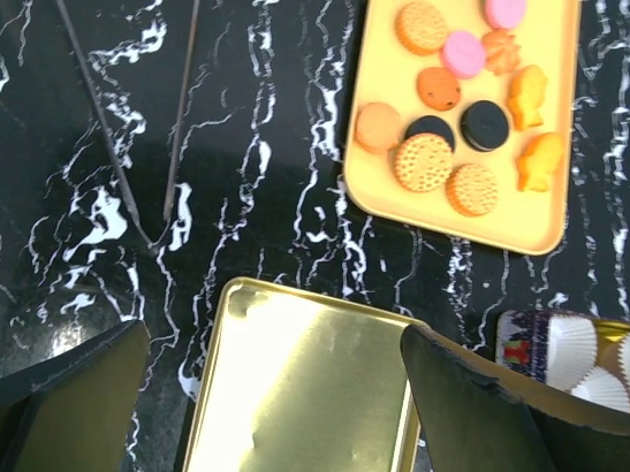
Q: To move the black cookie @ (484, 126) away from the middle of the image, do I slide it left or right?
A: right
Q: Seen from the wrist camera, if a straight sideways move brings the gripper against the round orange biscuit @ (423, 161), which side of the round orange biscuit, right or left, stays untouched?
A: right
Q: Which side of the round orange biscuit do I put my fingers on to slide it farther from the gripper, right or left, in the camera view?
A: left
